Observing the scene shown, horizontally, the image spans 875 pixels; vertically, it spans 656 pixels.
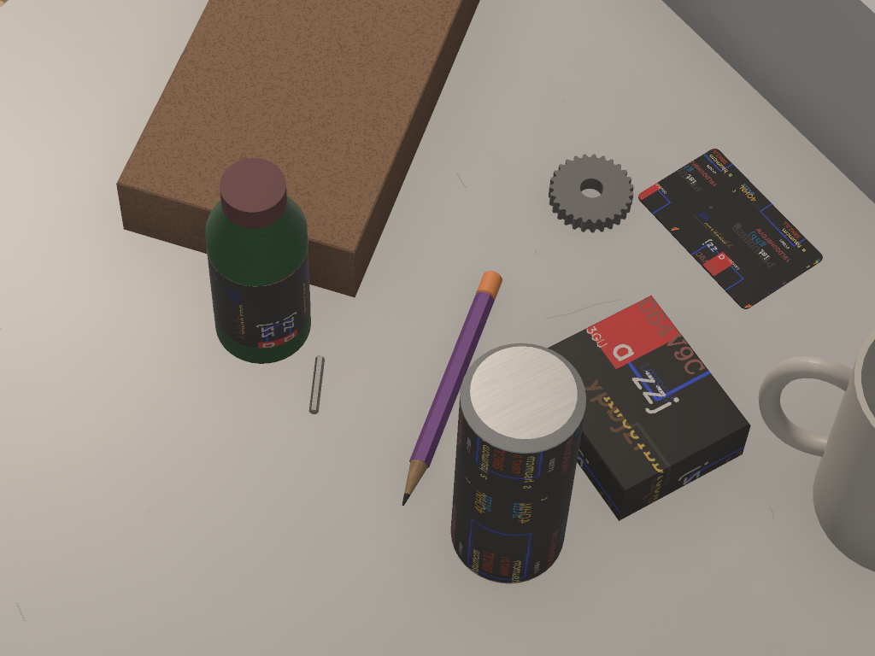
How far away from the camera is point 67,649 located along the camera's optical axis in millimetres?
1023

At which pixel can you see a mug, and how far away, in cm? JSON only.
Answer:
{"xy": [839, 451], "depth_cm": 101.6}

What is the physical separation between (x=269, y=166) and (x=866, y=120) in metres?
0.311

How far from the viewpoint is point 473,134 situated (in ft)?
3.877

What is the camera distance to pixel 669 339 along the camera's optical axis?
42.64 inches

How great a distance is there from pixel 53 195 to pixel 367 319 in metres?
0.177

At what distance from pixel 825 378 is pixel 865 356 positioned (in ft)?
0.069

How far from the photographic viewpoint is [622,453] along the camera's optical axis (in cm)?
104.9

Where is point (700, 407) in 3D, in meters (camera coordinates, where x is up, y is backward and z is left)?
(-0.037, -1.064, -0.124)

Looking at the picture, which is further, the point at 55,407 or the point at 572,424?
the point at 55,407

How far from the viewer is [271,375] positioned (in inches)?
43.36

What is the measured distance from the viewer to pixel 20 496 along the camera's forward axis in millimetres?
1063

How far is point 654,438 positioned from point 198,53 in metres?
0.310

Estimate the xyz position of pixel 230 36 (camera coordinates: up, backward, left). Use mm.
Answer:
(150, -1159, 106)

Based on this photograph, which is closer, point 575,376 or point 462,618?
point 575,376

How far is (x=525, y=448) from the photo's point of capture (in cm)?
93.4

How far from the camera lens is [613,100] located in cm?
119.6

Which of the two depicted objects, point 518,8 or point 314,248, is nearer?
point 314,248
